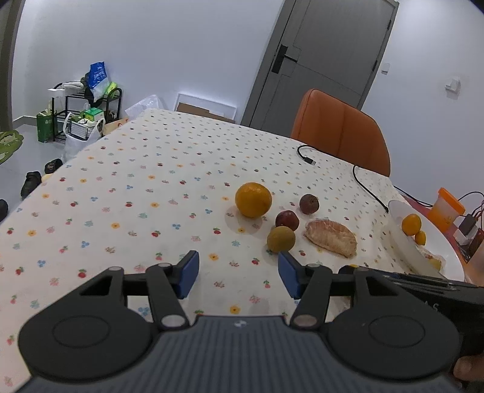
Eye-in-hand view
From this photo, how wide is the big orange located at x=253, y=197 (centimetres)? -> 3.6 centimetres
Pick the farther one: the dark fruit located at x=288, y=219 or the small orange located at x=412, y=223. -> The small orange
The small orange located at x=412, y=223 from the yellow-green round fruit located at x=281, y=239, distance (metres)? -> 0.285 metres
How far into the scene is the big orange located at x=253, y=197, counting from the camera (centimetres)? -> 22.5 centimetres
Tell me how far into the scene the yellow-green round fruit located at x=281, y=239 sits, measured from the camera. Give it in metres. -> 0.202 metres
